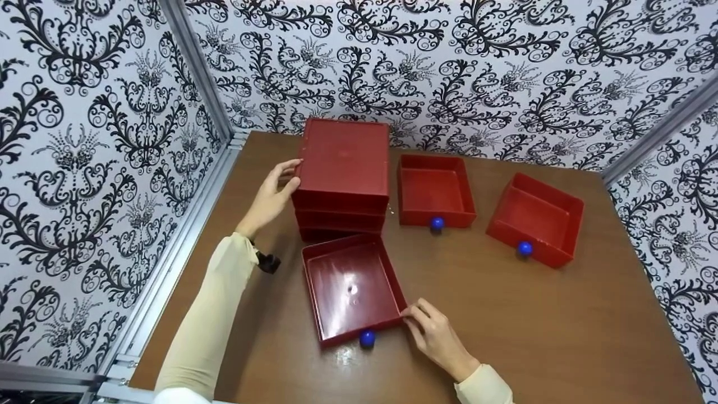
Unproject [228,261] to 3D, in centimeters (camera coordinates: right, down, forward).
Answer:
(-19.1, 9.3, 43.5)

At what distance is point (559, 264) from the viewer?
675mm

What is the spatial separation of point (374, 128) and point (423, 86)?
19.3 centimetres

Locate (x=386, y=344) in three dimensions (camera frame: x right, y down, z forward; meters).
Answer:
(0.061, 0.297, 0.600)

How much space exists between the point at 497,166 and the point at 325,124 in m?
0.562

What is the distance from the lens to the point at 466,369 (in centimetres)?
49.6

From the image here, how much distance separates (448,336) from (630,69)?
692 millimetres

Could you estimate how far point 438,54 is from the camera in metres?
0.648

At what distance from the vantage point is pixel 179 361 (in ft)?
1.232

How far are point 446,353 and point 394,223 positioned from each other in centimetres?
33.7

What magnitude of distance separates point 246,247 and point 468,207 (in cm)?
59.7

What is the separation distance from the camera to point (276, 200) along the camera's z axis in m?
0.496

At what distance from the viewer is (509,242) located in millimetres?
726

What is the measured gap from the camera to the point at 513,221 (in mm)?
737

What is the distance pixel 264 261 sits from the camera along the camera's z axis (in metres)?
0.484

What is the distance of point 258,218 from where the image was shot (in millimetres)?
478

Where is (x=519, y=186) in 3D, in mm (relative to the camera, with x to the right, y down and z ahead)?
(439, -34, 791)
